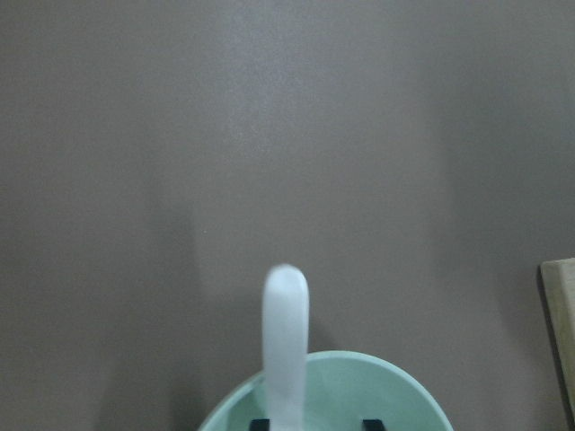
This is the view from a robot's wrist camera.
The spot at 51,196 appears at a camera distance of 0.205 m.
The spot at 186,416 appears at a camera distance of 0.206 m.
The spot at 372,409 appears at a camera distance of 0.209 m.
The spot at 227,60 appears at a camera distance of 0.252 m.
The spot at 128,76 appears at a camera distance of 0.229 m.
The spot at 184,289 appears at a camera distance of 0.217 m.
